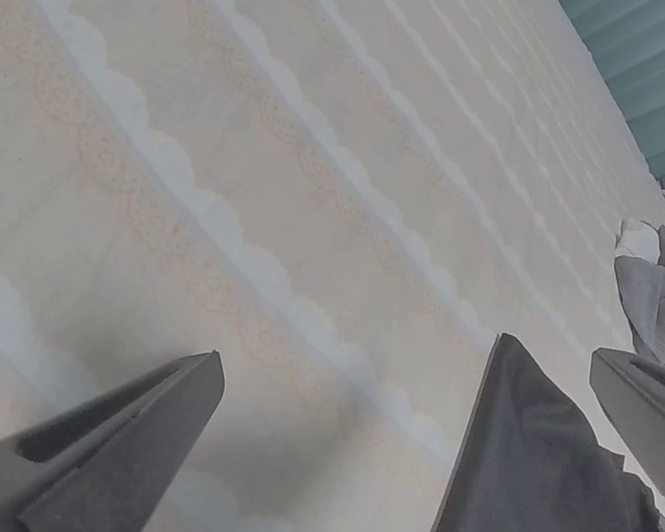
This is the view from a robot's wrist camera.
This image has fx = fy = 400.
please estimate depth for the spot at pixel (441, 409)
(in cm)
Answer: ~20.7 centimeters.
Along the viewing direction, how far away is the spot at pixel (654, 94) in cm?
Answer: ~114.2 centimeters.
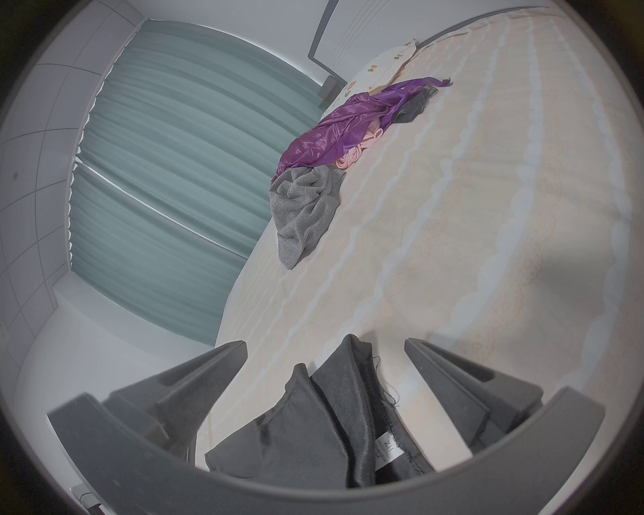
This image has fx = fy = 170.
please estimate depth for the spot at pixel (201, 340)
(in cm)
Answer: ~201.7 centimeters.
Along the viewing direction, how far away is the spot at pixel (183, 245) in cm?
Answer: ~142.2 centimeters.
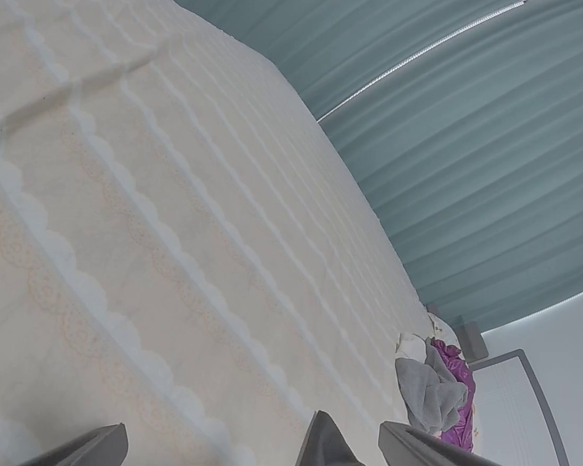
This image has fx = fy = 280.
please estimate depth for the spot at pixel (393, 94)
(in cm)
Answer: ~142.1 centimeters.
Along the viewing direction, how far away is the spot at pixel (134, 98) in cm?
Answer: ~24.2 centimeters.
